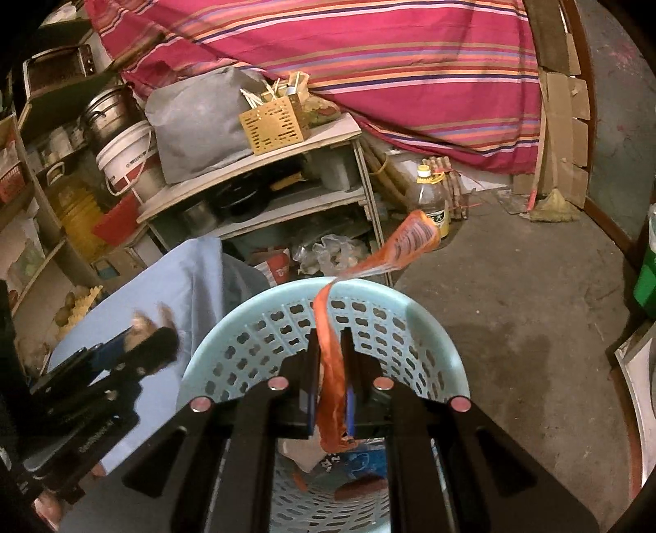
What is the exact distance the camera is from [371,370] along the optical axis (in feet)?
0.28

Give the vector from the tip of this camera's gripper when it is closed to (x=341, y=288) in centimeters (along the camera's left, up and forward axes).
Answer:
(-1.1, 1.8, 11.7)

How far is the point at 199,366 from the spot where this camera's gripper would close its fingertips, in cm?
16.8

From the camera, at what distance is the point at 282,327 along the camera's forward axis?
0.927ft

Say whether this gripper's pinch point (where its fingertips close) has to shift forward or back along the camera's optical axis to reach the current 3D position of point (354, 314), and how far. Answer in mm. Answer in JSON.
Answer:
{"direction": "forward", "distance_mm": 135}

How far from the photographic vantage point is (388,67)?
0.67 meters

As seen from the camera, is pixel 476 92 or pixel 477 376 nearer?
pixel 477 376

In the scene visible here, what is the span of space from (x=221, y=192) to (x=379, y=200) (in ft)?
2.03

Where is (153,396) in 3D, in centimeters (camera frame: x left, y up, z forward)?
(21.1, -15.3, 21.8)

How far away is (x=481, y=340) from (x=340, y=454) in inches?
23.26

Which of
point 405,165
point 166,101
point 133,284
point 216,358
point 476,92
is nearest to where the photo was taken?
point 216,358

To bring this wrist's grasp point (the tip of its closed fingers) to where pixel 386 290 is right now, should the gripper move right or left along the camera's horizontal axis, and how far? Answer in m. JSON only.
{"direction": "right", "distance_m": 0.050}

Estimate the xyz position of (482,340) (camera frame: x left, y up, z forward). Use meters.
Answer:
(-0.459, -0.214, 0.634)

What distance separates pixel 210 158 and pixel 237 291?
1.635 feet

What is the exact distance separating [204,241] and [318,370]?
485 mm

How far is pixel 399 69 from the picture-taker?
677mm

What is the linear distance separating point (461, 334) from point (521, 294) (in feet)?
0.92

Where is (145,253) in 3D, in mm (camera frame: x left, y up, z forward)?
(620, 52, 687)

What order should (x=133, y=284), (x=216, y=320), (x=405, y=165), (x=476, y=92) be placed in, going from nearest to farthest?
(x=216, y=320) < (x=133, y=284) < (x=476, y=92) < (x=405, y=165)

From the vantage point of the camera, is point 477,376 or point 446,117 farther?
point 446,117

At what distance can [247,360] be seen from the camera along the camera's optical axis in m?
0.27

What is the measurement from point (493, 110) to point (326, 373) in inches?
47.36

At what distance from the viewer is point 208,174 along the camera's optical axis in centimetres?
68.5

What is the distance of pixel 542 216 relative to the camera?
33.26 inches

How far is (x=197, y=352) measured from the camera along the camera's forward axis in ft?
0.73

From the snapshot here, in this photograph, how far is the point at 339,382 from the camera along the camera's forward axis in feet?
0.30
